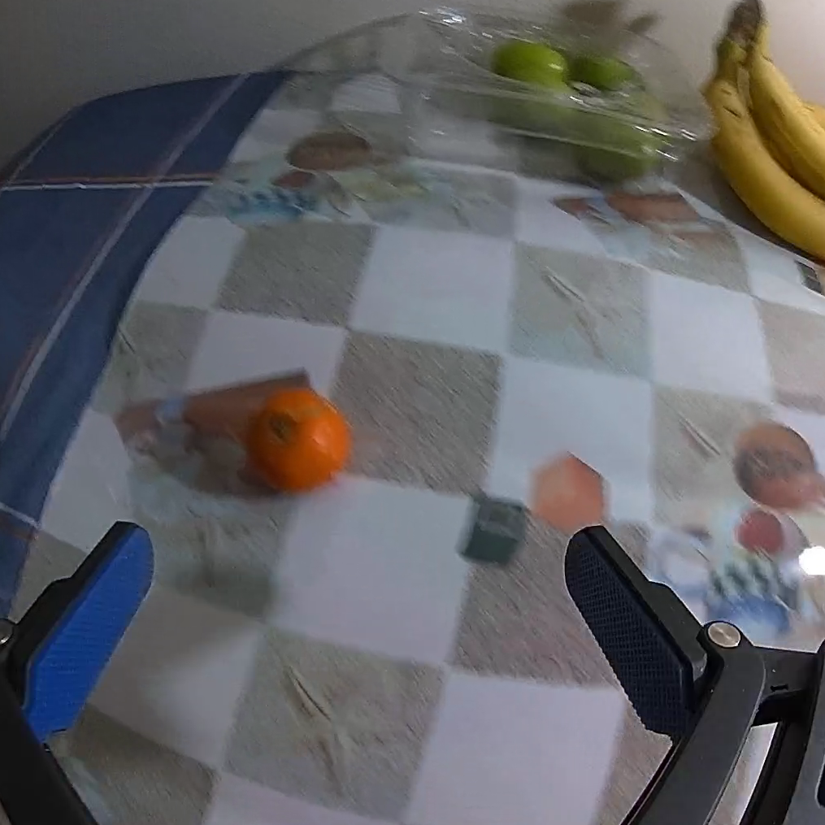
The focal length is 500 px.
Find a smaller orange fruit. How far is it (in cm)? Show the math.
Pixel: (298, 436)
Edge pixels: (261, 477), (333, 405)
Size in the image = √((333 - 261)² + (477 - 405)²) = 102 px
Actual size ≈ 3.5 cm
Distance from the camera = focal length × actual size / size in the image = 500 × 3.5 / 102 = 17.2 cm
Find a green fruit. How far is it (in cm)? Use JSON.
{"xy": [529, 62], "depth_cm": 26.8}
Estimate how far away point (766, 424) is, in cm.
16.5
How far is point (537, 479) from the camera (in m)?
0.174
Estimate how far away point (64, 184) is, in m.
0.328
